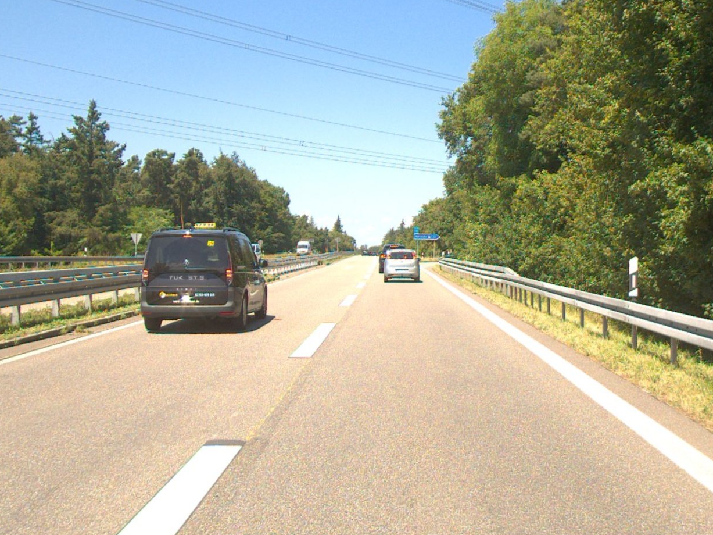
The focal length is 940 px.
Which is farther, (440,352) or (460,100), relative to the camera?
(460,100)

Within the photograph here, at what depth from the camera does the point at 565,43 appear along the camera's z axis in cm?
3506

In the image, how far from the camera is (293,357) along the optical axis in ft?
45.9

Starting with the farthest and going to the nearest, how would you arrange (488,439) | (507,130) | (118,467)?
(507,130)
(488,439)
(118,467)

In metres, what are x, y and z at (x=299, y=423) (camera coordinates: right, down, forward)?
(-0.51, 1.33, 8.52)

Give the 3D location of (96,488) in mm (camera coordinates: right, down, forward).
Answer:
(-1707, 1384, 6350)

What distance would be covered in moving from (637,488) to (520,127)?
42909 mm

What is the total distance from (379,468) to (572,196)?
28.3 metres

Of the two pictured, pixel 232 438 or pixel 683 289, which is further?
pixel 683 289

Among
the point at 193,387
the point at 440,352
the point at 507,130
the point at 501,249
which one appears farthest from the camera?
the point at 507,130

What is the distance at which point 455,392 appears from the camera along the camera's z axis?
10488 mm

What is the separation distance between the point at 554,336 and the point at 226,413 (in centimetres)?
947

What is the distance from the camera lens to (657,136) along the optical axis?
1512cm

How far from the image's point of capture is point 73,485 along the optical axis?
6.32m

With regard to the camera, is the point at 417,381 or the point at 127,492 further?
the point at 417,381

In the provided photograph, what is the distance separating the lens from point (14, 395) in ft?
34.2

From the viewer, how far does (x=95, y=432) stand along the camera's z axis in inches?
323

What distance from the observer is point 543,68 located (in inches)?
1656

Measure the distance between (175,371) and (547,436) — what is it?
5971mm

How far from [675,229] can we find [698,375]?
1967 mm

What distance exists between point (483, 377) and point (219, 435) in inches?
178

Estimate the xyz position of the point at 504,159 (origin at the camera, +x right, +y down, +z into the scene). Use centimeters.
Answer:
(758, -530, 4763)

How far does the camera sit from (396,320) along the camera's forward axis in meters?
21.8
